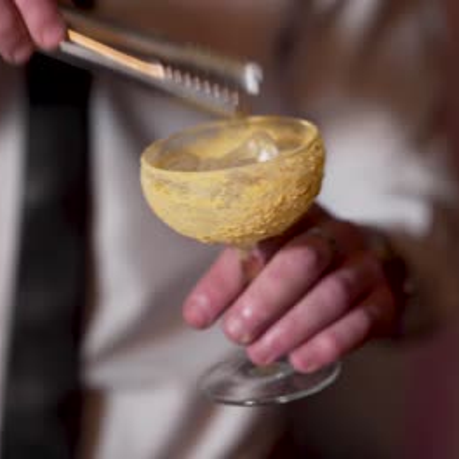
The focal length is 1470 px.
From the camera, how far is the metal tongs? I need it in inches. No need to be exact.
29 inches

From the camera, how far is the glass foot? I need it in inches. No need to be exact.
31 inches

From the camera, how far is the coupe glass? I need it in inches. No need to be exact.
28 inches

From the camera, how far is the spot at pixel (58, 185)? I need it in inches. No need to be exact.
35 inches

From the camera, how far is the spot at pixel (414, 6)? I need it in inches. No need to be exact.
41 inches

From the camera, how far is the spot at pixel (299, 313)? I need it in inches. No need to be exact.
32 inches

What's the depth to the spot at pixel (320, 292)? I need it in inches. No need to be exact.
32 inches

distance from the metal tongs seen at (160, 63) to the coupe glass seen at (239, 214)? I need it in inches. No need to be exact.
3 inches

